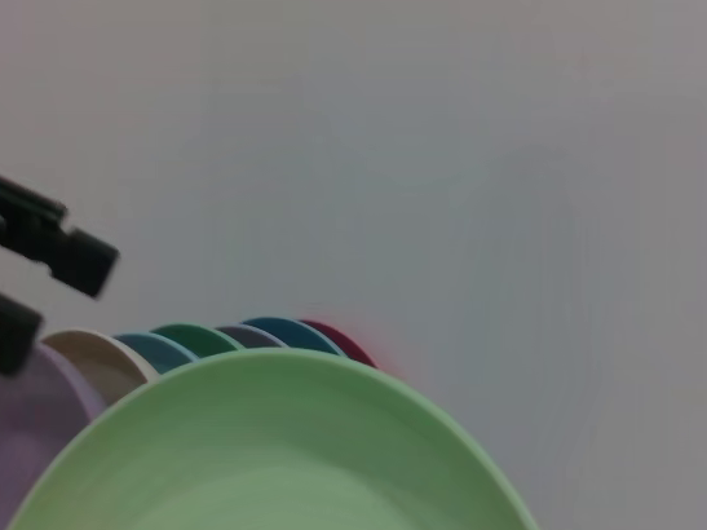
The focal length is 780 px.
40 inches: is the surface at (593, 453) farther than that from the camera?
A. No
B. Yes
A
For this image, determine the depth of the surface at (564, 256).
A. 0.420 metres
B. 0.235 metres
A
